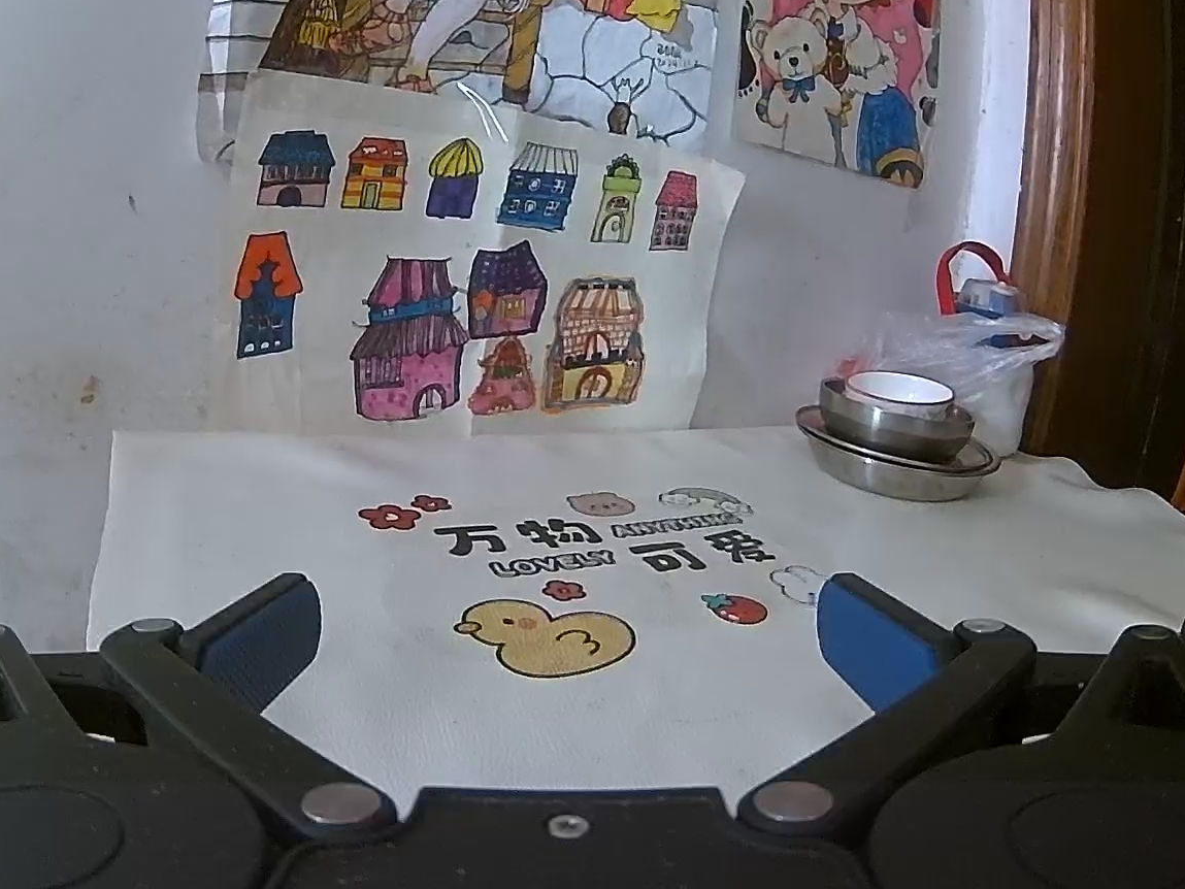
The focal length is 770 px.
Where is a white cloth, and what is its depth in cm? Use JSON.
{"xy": [407, 701], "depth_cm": 24.8}
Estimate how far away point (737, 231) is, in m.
0.614
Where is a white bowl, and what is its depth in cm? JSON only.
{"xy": [907, 394], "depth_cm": 55.6}
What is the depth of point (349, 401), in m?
0.507
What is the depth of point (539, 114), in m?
0.512
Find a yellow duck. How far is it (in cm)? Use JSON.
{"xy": [586, 640], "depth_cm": 30.5}
